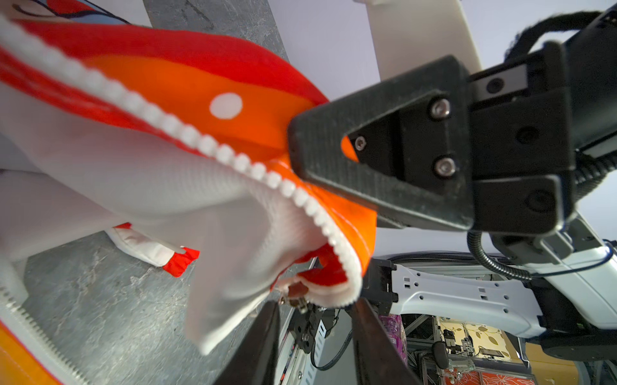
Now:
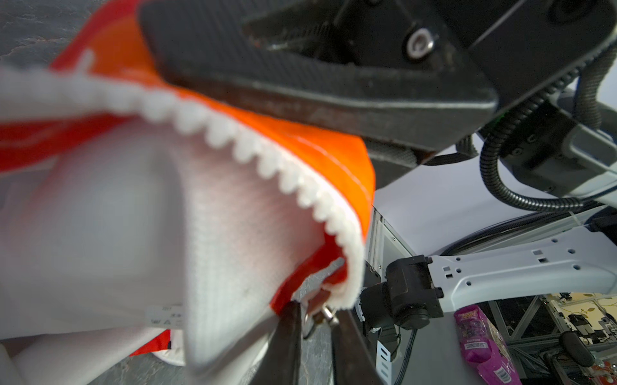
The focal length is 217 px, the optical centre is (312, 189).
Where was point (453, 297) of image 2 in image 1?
[405, 304]
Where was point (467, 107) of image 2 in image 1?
moved
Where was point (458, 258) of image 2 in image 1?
[418, 273]
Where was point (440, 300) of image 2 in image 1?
[393, 304]
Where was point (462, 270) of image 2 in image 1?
[419, 285]
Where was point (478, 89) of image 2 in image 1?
moved
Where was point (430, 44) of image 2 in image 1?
moved
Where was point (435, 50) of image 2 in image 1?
moved
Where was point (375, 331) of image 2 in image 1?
[321, 310]
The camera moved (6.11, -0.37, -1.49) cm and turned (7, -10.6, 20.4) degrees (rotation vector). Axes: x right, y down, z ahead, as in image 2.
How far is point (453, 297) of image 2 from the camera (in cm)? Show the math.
Match in image 1: (405, 304)
Lens distortion: small, but non-square pixels can throw off triangulation
Depth ≈ 29.6 cm
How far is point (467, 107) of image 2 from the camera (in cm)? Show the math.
Match in image 1: it moved, so can't triangulate
Depth ≈ 5.1 cm
